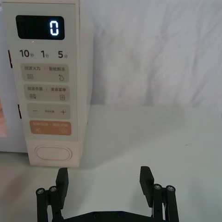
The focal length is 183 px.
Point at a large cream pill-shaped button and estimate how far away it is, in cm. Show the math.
Location: (53, 152)
Edges: (34, 152), (71, 154)
Size in pixels = √((71 − 34)² + (154 − 152)²) = 37 px
True size ≈ 5.8 cm
Depth = focal length × true size / size in pixels = 183 × 5.8 / 37 = 28.7 cm
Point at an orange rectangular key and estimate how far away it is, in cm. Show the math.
Location: (50, 127)
Edges: (30, 127), (70, 128)
Size in pixels = √((70 − 30)² + (128 − 127)²) = 40 px
True size ≈ 5.9 cm
Depth = focal length × true size / size in pixels = 183 × 5.9 / 40 = 27.0 cm
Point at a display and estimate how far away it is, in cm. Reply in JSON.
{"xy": [40, 28], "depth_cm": 20.0}
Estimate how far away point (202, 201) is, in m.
0.258
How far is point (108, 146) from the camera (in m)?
0.370
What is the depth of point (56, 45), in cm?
20.9
